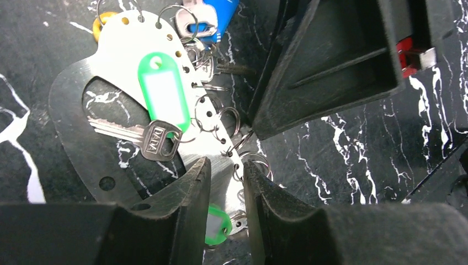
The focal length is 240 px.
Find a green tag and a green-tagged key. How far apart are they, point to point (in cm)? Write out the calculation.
Green tag: pixel (218, 220), depth ≈ 15.1 cm
Green-tagged key: pixel (160, 78), depth ≈ 13.5 cm
Gap in the image plane ≈ 9.2 cm
Depth gap = 15.1 - 13.5 = 1.6 cm
Straight-line distance = √(gap in the image plane² + depth gap²) = √(9.2² + 1.6²) = 9.3 cm
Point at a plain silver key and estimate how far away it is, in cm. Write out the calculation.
Location: (147, 136)
Edges: (103, 134), (179, 142)
Size in pixels = √((179 - 103)² + (142 - 134)²) = 76 px
Physical size ≈ 4.1 cm
Depth = focal length · physical size / size in pixels = 240 · 4.1 / 76 = 12.9 cm
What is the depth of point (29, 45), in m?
0.116
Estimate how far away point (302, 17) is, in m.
0.112
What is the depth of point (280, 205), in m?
0.076
